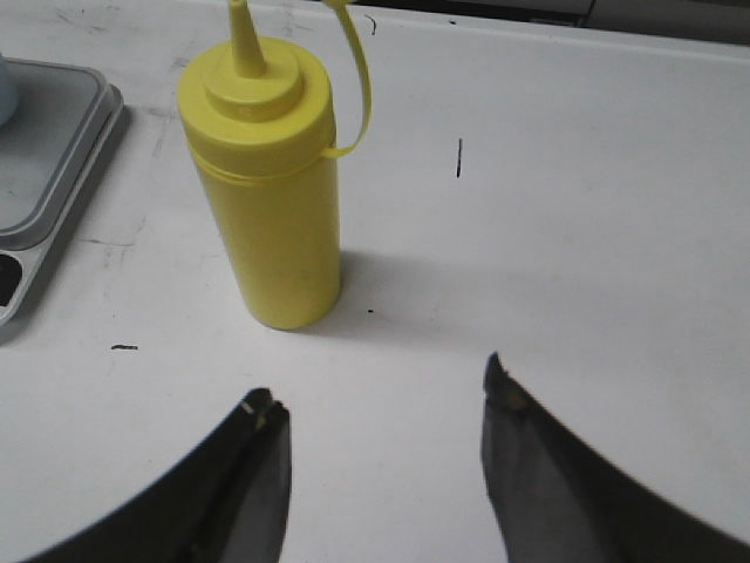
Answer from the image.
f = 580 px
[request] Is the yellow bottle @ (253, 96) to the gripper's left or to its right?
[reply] left
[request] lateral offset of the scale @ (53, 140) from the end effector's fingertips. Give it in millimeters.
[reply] 211 mm to the left
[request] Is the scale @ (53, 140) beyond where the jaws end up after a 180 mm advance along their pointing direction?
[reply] yes
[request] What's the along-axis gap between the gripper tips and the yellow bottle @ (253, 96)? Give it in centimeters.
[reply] 12.6 cm
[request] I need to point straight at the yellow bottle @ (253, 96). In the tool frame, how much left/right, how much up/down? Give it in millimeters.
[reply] 48 mm to the left / 55 mm up
